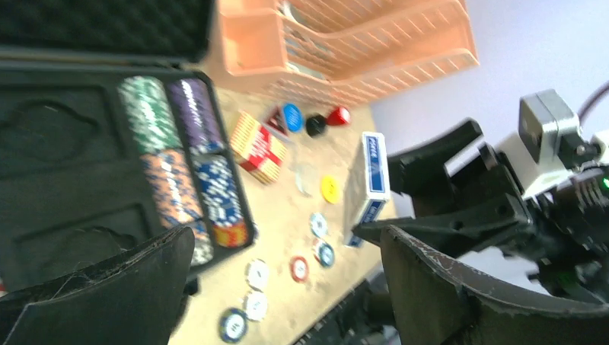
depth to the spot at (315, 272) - 53.8 cm
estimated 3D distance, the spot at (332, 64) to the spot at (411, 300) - 57.9 cm
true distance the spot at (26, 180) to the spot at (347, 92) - 45.5 cm
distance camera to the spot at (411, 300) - 10.7 cm
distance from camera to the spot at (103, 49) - 29.0 cm
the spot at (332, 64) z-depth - 62.9 cm
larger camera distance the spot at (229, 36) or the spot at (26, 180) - The spot at (229, 36)
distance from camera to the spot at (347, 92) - 56.5 cm
